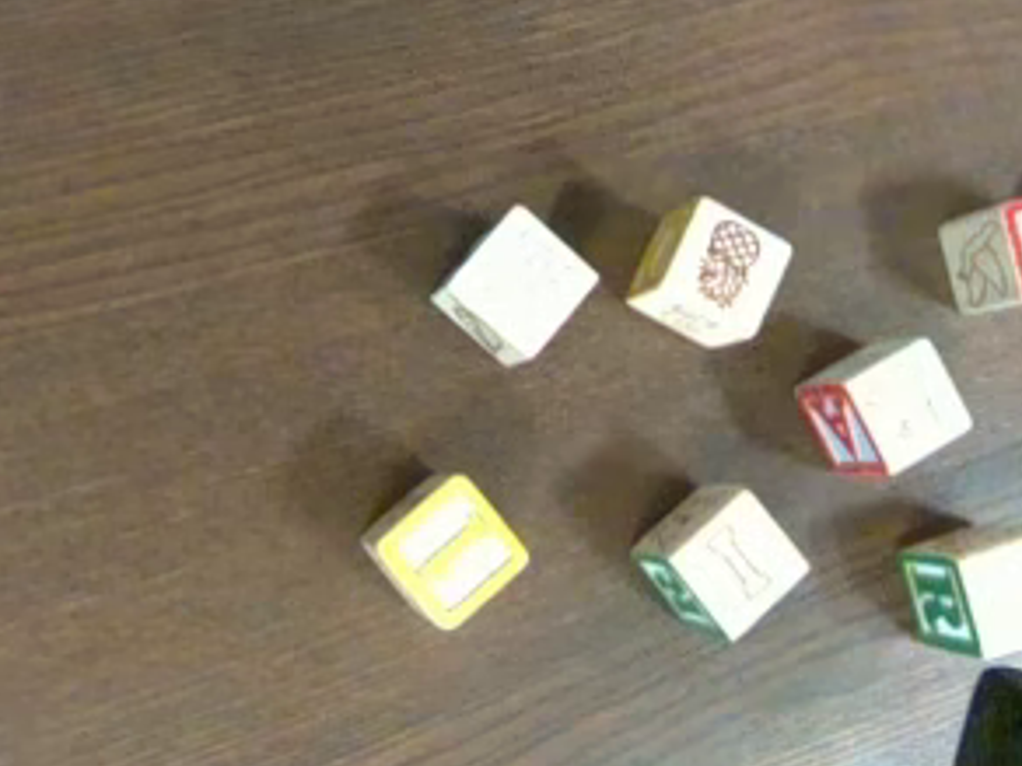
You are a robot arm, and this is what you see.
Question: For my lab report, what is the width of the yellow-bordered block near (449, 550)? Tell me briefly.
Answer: 3.2 cm

